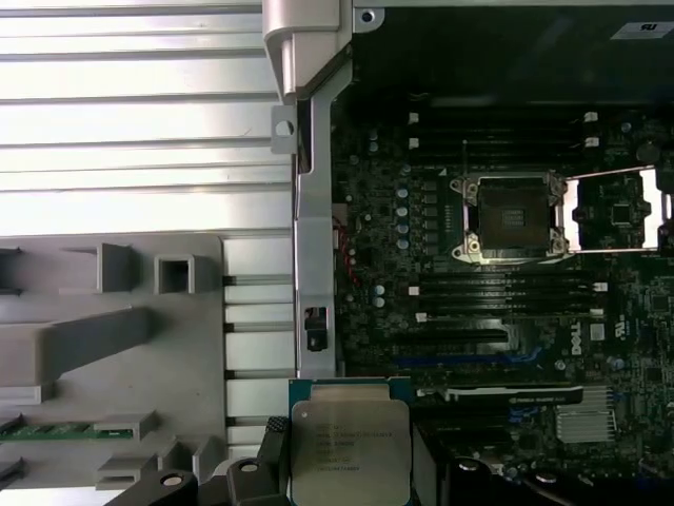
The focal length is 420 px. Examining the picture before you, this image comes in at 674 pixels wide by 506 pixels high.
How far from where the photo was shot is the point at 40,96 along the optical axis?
359mm

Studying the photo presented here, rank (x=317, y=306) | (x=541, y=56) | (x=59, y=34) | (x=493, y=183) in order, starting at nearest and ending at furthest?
(x=317, y=306), (x=541, y=56), (x=493, y=183), (x=59, y=34)

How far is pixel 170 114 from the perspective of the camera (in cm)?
35.9

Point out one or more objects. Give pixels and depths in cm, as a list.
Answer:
- cpu (350, 448): 14.2 cm
- motherboard (496, 348): 33.5 cm

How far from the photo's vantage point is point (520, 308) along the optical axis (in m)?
0.337

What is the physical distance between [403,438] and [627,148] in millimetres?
335

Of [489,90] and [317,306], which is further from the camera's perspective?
[489,90]

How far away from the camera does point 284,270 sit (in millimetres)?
356

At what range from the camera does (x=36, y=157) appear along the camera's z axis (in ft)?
1.173

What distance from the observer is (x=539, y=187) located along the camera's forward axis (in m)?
0.339

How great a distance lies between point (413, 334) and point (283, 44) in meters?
0.229

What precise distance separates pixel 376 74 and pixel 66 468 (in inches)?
15.59

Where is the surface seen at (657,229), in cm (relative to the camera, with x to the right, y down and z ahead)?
(22.7, -2.0, 29.2)

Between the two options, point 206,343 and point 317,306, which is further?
point 206,343

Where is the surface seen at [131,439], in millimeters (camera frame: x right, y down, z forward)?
(-160, 140, 320)

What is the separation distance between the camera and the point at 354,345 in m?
0.335

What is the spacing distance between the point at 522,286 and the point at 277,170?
0.226m

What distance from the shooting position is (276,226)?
0.357 metres
